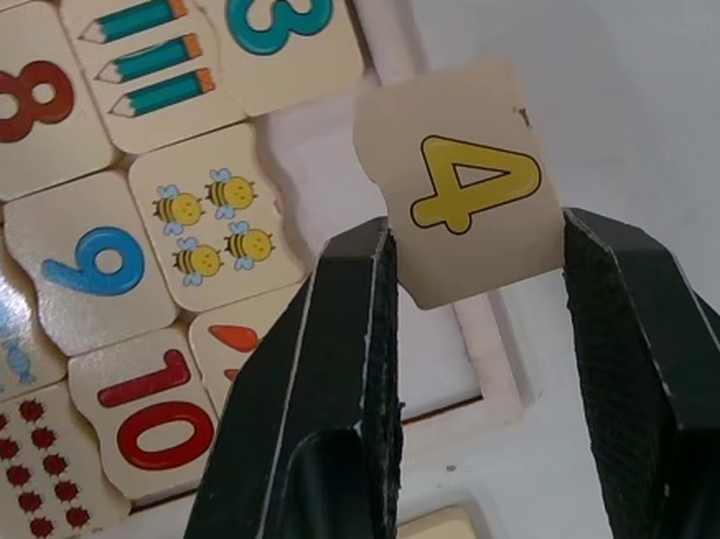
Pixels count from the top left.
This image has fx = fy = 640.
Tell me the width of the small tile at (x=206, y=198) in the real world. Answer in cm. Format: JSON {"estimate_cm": 2.8}
